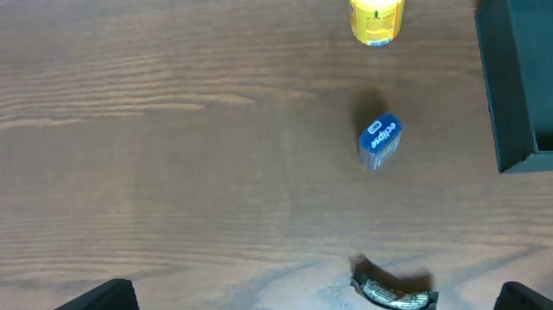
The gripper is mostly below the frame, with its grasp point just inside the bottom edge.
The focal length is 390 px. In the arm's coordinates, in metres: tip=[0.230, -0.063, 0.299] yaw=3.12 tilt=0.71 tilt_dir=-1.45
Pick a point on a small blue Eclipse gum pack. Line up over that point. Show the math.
Small blue Eclipse gum pack: pixel (378, 139)
Where the gripper would land: (345, 271)
Error right in the image ≈ 0.033 m
Error up in the image ≈ 0.114 m
Image right, in the arm's axes = (cos(yaw), sin(yaw)) = (cos(3.12), sin(3.12)) = (-1.000, 0.022)
Image up, in the arm's axes = (-sin(yaw), cos(yaw)) = (-0.022, -1.000)
Move = error right × image right + error up × image up = 0.033 × (-1.000, 0.022) + 0.114 × (-0.022, -1.000) = (-0.036, -0.113) m
New position = tip + move = (0.230, -0.063) + (-0.036, -0.113) = (0.194, -0.176) m
Distance to move = √((-0.036)² + (-0.113)²) = 0.119 m
Lined up before the move (within 0.02 m)? 0.119 ≥ 0.02, so no
